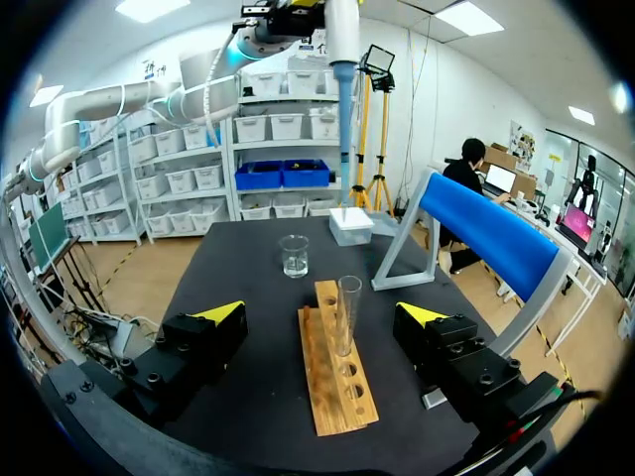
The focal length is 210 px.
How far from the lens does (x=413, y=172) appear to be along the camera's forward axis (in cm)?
251.7

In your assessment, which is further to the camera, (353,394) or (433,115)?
(433,115)

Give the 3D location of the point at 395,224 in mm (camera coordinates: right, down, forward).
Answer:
(235, -24, 641)

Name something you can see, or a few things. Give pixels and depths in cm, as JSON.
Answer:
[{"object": "rack", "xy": [337, 381], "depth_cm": 19.5}]

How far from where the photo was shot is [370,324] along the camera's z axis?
0.36 m

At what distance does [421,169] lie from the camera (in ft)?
8.24

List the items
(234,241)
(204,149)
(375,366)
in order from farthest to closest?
(204,149)
(234,241)
(375,366)

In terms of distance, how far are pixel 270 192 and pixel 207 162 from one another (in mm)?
832

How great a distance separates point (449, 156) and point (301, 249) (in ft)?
9.82

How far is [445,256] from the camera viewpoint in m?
1.49

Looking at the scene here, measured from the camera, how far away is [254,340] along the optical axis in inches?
12.79

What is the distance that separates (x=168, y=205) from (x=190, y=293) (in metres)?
2.28

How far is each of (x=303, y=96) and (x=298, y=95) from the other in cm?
4.3

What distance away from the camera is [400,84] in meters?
1.94

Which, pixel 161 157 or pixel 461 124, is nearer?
pixel 161 157

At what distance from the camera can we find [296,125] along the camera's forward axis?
1.63 metres

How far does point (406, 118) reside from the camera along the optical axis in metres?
2.15

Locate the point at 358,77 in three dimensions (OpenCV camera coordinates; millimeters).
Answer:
(322, -1345, 1445)
